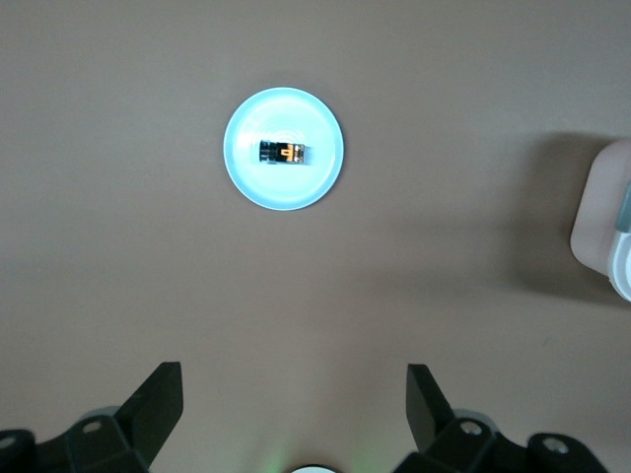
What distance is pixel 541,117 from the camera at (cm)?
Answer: Roughly 56.9 cm.
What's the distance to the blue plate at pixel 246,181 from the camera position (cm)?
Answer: Approximately 60.6 cm.
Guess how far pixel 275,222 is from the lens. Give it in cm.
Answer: Roughly 62.5 cm from the viewpoint.
